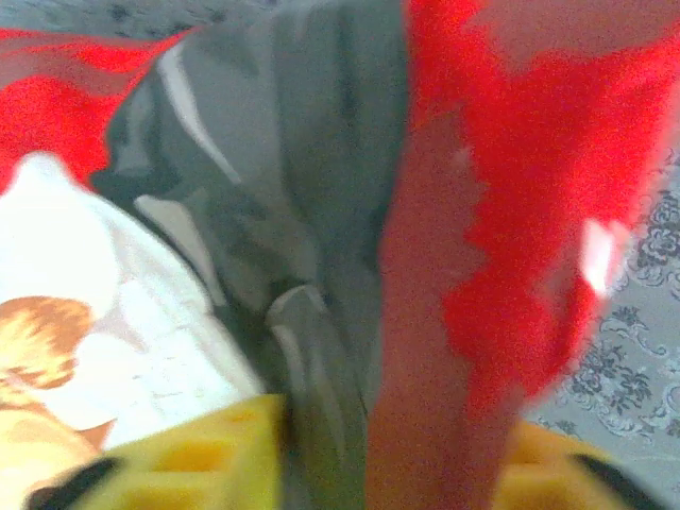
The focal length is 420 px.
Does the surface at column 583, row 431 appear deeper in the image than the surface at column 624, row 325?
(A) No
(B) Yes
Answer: (B)
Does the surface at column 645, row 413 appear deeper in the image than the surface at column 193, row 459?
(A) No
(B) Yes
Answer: (B)
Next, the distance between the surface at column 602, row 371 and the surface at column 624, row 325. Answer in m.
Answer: 0.029 meters
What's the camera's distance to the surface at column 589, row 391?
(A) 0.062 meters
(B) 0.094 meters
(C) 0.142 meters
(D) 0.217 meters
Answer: (D)
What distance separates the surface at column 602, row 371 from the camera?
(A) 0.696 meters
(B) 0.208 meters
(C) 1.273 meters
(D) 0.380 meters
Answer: (B)
